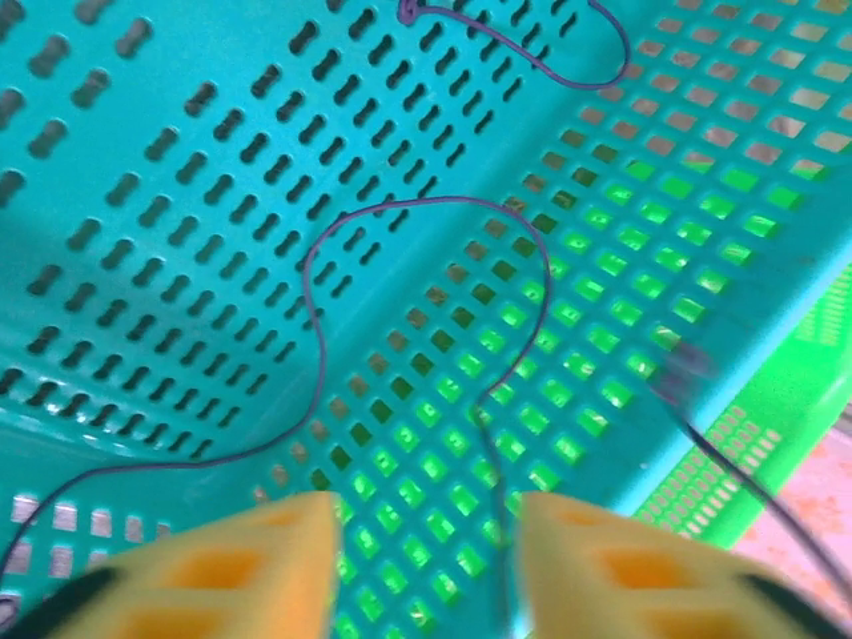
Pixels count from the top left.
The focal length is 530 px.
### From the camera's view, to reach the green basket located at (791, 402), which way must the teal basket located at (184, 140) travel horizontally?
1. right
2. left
1

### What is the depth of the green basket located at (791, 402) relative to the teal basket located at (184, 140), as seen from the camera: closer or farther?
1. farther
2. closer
1

